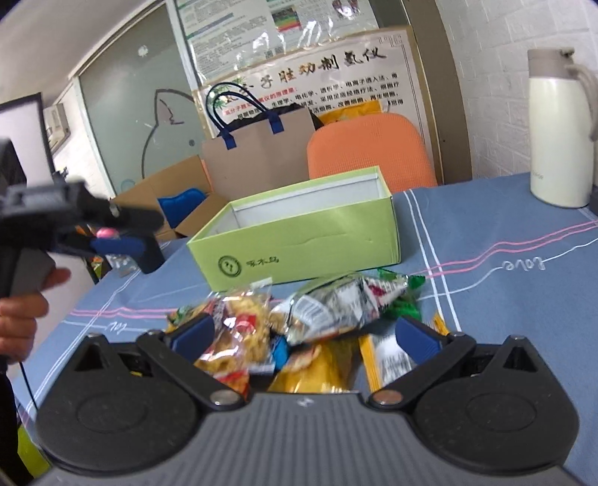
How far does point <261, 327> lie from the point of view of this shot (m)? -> 0.244
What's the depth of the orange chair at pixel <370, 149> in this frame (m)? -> 0.760
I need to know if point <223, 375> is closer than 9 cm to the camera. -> no
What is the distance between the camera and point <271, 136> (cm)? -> 89.4
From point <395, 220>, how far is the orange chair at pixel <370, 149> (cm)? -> 52.0
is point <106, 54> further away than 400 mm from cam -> yes
